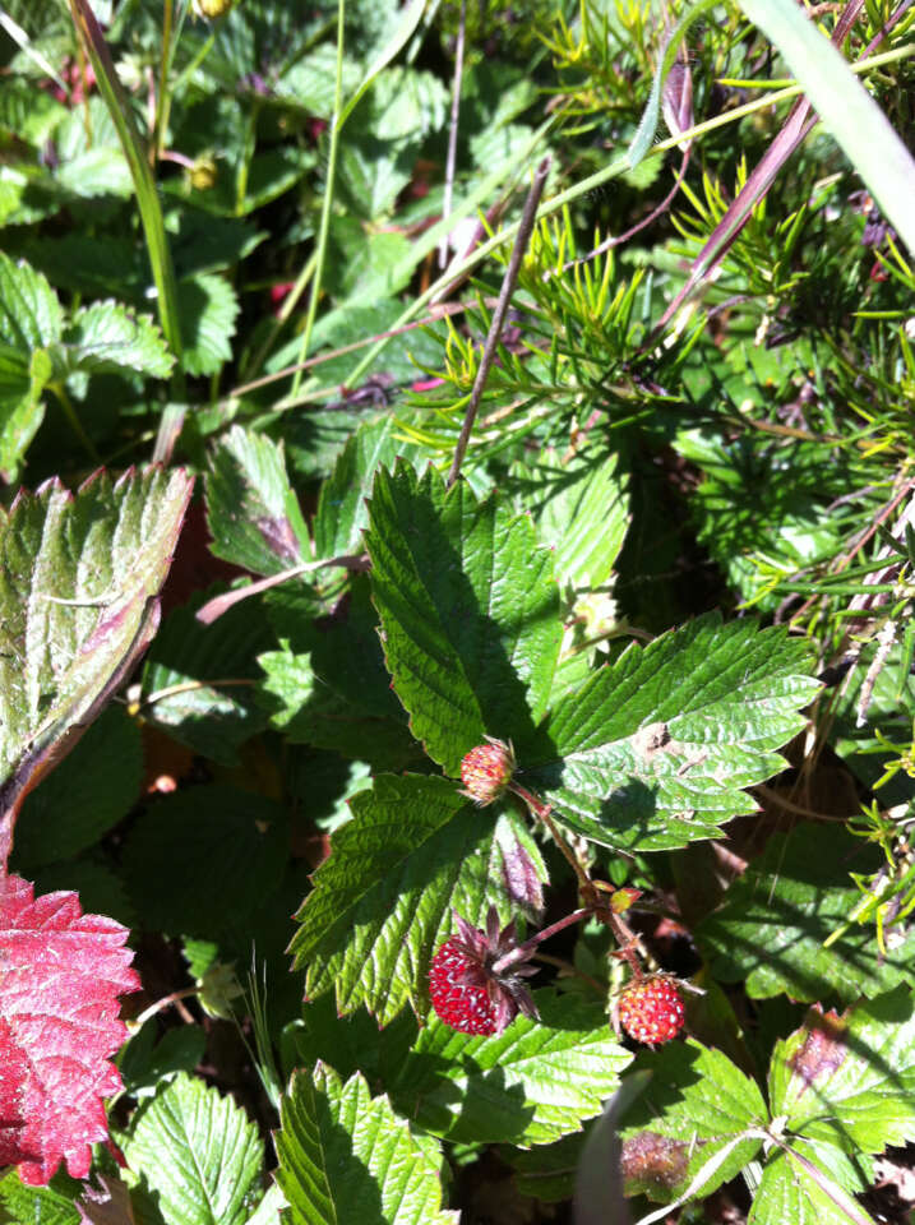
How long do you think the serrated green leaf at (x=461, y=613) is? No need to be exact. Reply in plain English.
Measured end to end, the serrated green leaf at (x=461, y=613) is approximately 5 centimetres.
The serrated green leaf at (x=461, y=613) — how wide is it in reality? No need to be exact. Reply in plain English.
The serrated green leaf at (x=461, y=613) has a width of 3 centimetres.
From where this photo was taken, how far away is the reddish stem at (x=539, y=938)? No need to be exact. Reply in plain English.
The distance from the camera to the reddish stem at (x=539, y=938) comes out to 25 centimetres.
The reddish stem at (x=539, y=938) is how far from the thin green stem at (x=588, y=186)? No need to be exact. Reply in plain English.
Straight-line distance, the thin green stem at (x=588, y=186) to the reddish stem at (x=539, y=938): 13 centimetres.
